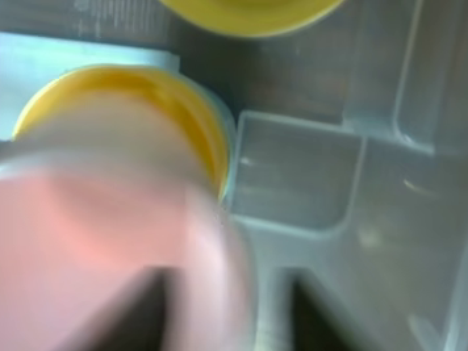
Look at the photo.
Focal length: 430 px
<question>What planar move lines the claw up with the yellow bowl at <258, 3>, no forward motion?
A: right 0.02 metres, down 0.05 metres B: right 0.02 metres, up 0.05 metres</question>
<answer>B: right 0.02 metres, up 0.05 metres</answer>
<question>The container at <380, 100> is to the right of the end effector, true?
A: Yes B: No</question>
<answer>A: Yes</answer>
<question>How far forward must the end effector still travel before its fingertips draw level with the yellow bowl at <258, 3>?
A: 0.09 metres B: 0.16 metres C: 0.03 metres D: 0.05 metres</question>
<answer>B: 0.16 metres</answer>
